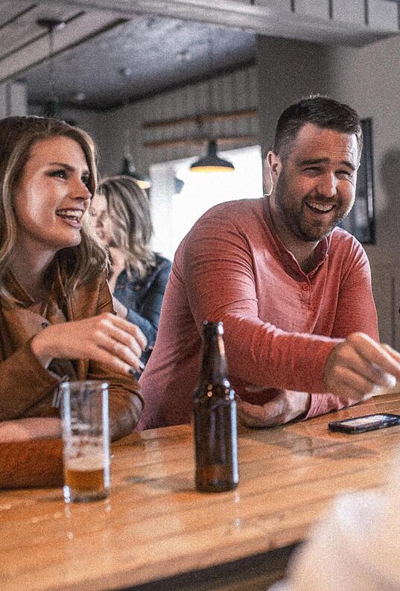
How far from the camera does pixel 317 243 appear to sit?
84.6 inches

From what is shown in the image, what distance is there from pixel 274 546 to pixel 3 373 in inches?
28.7

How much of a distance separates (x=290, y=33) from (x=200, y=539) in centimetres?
375

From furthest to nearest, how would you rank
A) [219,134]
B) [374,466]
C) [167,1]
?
1. [219,134]
2. [167,1]
3. [374,466]

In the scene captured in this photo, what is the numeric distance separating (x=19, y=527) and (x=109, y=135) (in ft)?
30.4

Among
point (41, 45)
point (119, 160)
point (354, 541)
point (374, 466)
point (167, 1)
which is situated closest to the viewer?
point (354, 541)

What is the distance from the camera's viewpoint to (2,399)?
5.22ft

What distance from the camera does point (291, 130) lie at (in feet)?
6.82

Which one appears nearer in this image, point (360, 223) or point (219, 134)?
point (360, 223)

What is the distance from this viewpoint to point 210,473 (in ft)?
4.11

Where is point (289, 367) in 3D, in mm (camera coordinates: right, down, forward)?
(180, 145, 1586)

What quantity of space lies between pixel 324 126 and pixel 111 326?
3.03 ft

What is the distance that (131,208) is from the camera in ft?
12.1

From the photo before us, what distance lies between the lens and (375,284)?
462 cm

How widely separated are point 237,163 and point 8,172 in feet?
22.1

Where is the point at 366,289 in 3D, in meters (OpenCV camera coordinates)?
(0.45, -0.02, 2.12)

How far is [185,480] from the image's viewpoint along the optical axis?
52.7 inches

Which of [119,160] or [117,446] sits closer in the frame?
[117,446]

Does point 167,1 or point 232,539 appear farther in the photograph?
point 167,1

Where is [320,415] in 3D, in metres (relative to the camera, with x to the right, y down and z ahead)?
(0.28, 0.28, 1.84)

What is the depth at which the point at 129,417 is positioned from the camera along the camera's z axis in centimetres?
168

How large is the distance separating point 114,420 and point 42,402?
183mm

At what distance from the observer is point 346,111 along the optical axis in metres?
2.05
